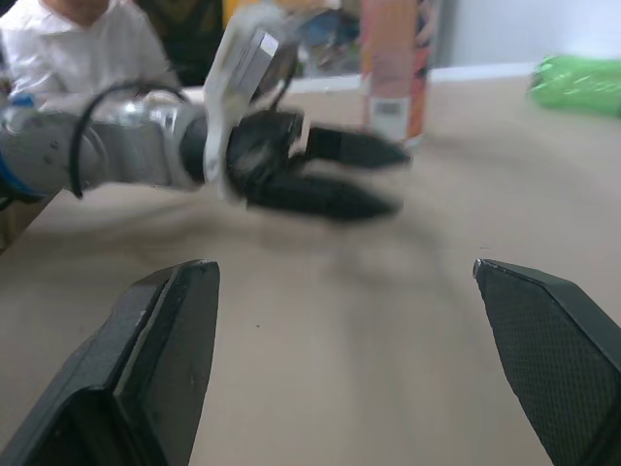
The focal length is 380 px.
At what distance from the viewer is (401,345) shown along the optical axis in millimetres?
179

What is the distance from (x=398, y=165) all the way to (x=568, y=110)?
327 mm

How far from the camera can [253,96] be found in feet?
0.713

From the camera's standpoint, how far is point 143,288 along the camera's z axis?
7.2 cm

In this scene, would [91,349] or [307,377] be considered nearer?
[91,349]

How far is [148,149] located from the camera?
0.824 ft

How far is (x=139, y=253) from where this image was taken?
0.850 feet

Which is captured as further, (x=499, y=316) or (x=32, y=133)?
(x=32, y=133)

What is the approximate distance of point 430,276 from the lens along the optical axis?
0.719 ft

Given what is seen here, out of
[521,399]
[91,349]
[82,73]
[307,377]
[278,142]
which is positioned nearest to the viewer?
[91,349]

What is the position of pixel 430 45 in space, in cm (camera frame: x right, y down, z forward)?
(10.9, -17.5, 34.6)

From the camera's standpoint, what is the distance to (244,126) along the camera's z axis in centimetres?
23.1

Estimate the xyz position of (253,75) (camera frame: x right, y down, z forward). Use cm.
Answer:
(-3.2, -8.8, 20.7)

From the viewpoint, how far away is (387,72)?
1.151ft

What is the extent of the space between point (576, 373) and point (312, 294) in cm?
15.7

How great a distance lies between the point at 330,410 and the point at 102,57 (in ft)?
3.519

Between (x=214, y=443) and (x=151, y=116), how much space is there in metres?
0.201

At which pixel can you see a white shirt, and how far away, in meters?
(82, 49), 0.920 meters
